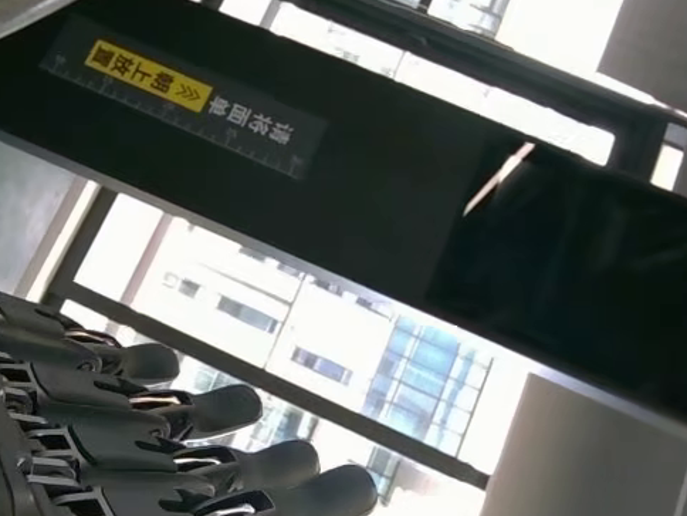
Q: How far does the point at 383,161 lie from the point of view of this shot?
A: 15.4 in
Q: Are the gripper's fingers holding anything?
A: No, the visible fingers aren't holding anything.
Q: How far back from the lens is the spot at 491,243?
A: 15.3 in
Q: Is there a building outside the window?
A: Yes, there is.
Q: Can you measure the point at 148,57 to the spot at 491,243?
A: 9.8 in
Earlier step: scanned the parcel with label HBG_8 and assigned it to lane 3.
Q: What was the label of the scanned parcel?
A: It was HBG_8.
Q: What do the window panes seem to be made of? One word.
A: Glass
